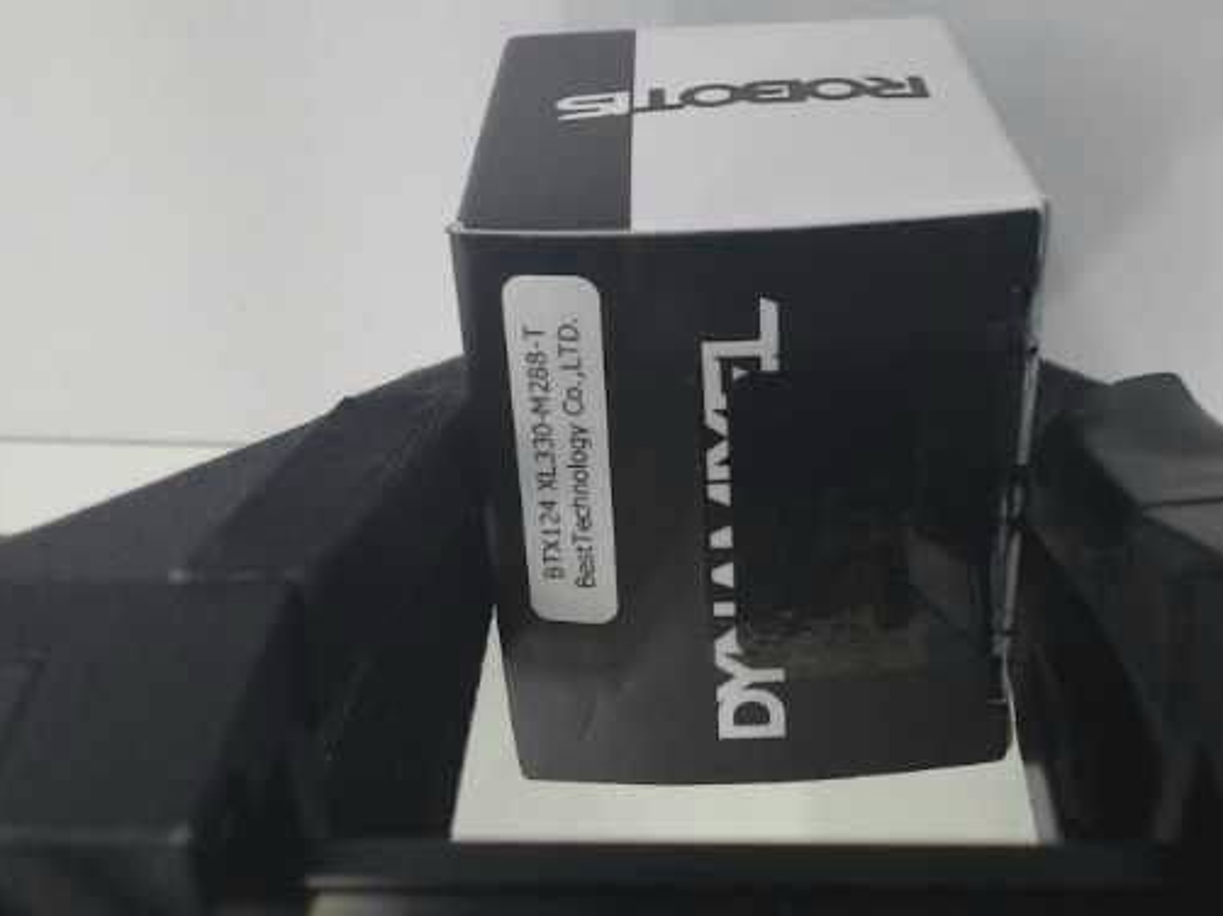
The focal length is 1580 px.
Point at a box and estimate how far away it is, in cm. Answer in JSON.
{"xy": [746, 247], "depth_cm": 12.3}
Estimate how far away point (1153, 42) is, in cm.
17.7
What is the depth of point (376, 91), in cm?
18.6
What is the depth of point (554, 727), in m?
0.15
